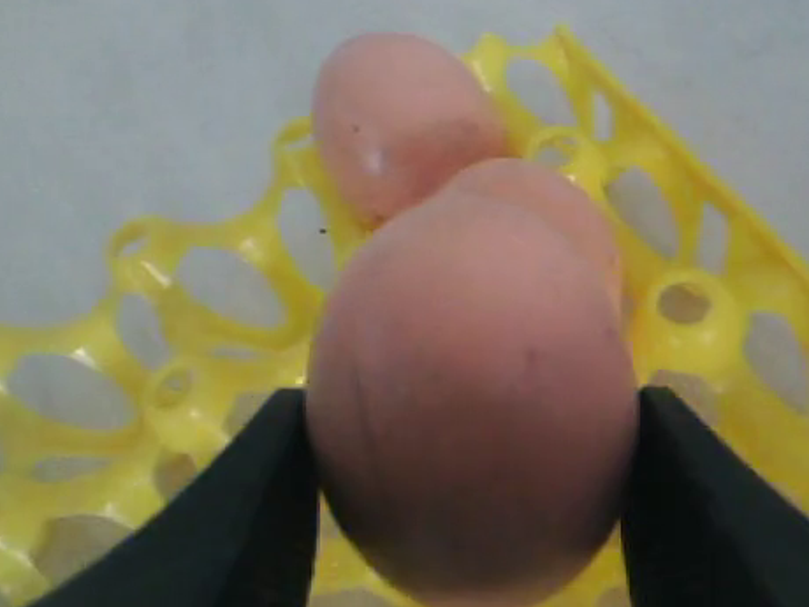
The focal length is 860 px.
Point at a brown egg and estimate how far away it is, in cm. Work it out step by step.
Position in the image: (472, 407)
Edge pixels: (309, 368), (631, 443)
Size in pixels = sqrt((631 - 309)^2 + (443 - 368)^2) = 331 px
True size: about 4.0 cm
Distance = focal length * true size / size in pixels = 860 * 4.0 / 331 = 10.4 cm
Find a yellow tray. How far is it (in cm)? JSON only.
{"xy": [734, 326], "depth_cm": 16.8}
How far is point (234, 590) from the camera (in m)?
0.081
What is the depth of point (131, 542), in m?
0.080
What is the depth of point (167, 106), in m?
0.317
